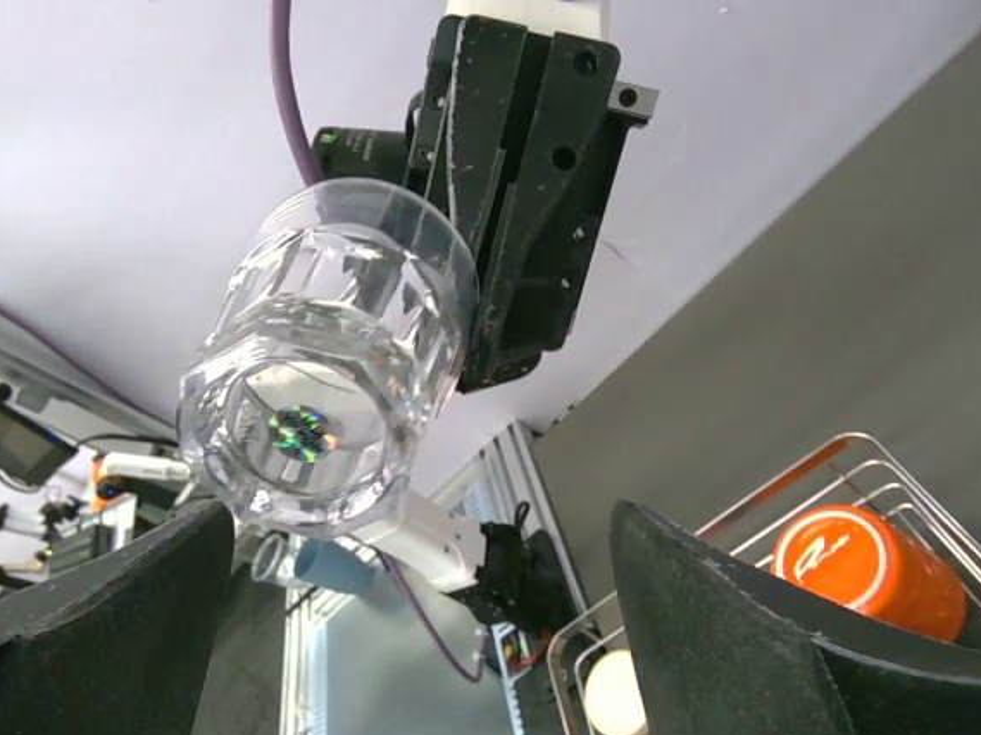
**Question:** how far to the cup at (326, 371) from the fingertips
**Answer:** 4.2 centimeters

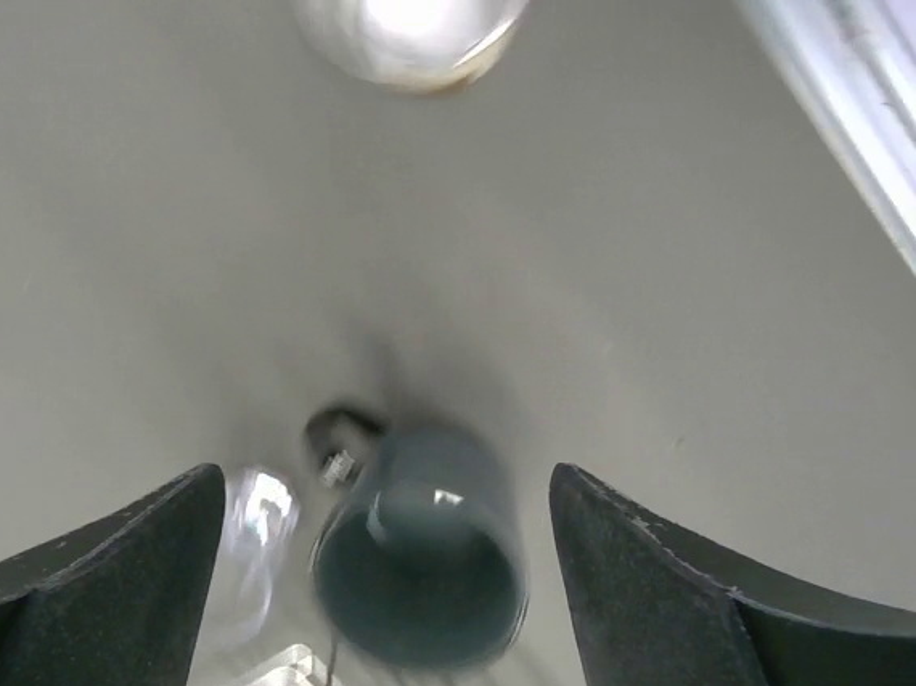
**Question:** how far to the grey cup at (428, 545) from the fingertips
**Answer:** 19.9 centimeters

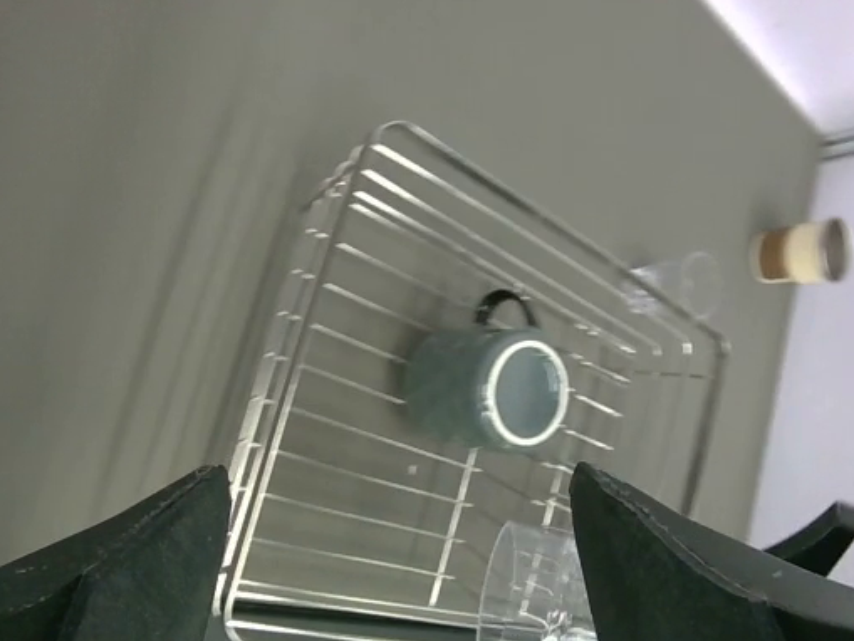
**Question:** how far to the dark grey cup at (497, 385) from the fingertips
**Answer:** 28.4 centimeters

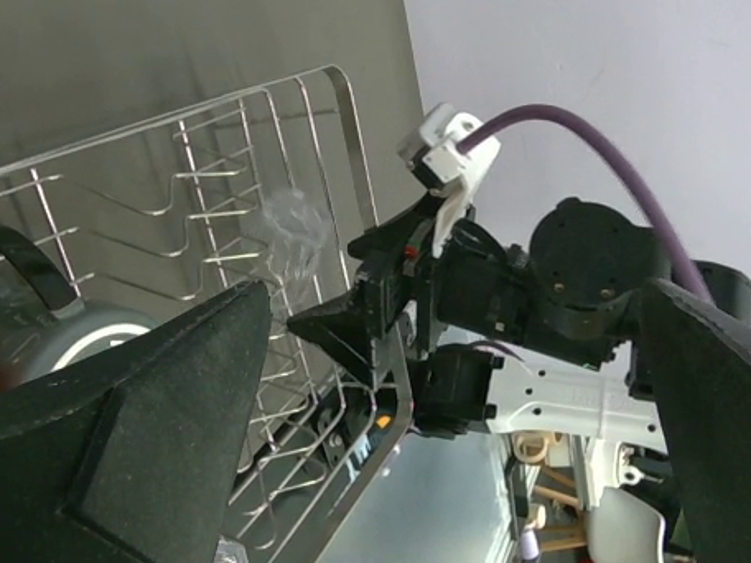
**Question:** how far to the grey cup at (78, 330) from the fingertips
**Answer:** 19.9 centimeters

